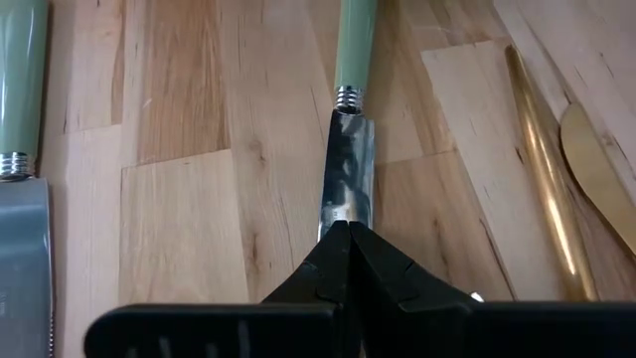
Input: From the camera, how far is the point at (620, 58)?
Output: roughly 12.4 centimeters
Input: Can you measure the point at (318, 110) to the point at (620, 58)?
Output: roughly 12.0 centimeters
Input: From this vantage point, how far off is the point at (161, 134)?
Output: roughly 11.6 centimeters
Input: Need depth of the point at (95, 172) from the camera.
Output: roughly 11.2 centimeters
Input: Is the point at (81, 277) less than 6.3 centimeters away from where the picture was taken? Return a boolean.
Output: false
